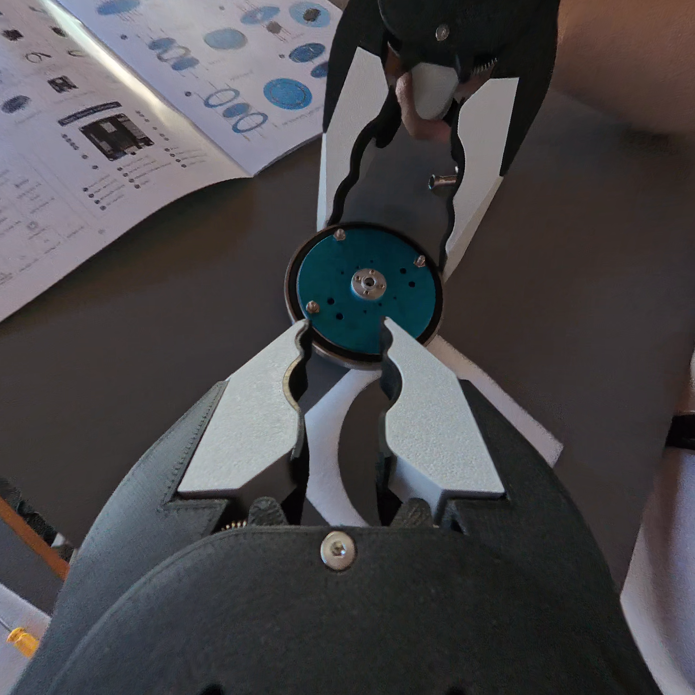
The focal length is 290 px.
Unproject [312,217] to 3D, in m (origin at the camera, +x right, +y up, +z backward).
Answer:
(-0.025, 0.093, -0.210)

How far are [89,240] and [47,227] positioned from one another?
0.086ft

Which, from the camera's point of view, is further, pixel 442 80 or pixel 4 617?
pixel 4 617

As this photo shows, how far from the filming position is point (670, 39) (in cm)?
20.9

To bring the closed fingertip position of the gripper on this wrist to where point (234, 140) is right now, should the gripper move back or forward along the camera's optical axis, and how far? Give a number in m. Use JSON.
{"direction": "forward", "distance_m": 0.067}

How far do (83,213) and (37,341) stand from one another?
8.0 cm

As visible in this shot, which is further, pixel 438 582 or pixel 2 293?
pixel 2 293

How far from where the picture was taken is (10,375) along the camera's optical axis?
15.2 cm

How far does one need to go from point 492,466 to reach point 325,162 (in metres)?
0.174

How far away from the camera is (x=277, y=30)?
0.271 metres

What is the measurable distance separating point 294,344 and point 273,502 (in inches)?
2.42

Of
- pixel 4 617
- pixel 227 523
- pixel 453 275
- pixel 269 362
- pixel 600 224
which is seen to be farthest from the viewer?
pixel 4 617

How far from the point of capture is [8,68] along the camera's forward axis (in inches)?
7.65

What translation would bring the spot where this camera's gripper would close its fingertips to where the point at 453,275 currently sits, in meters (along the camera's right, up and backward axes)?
(0.077, 0.037, -0.057)

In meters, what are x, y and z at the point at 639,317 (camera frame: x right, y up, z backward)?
(0.220, 0.023, -0.220)

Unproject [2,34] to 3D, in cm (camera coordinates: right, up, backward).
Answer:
(-23.8, 21.6, -20.1)

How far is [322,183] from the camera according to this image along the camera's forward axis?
0.177 m

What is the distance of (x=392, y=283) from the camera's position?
0.170 meters

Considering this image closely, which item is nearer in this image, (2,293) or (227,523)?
(227,523)

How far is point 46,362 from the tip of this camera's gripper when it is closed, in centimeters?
16.2

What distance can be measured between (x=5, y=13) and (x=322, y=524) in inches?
16.04

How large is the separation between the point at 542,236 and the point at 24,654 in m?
0.873

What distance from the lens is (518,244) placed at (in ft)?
0.745

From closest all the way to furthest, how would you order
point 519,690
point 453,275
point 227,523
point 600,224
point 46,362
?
point 519,690, point 227,523, point 46,362, point 453,275, point 600,224

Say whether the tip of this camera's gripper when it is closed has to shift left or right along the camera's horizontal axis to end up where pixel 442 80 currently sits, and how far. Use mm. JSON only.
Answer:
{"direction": "right", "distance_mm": 51}

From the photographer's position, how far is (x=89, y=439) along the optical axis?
147mm

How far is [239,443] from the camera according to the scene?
7.4 centimetres
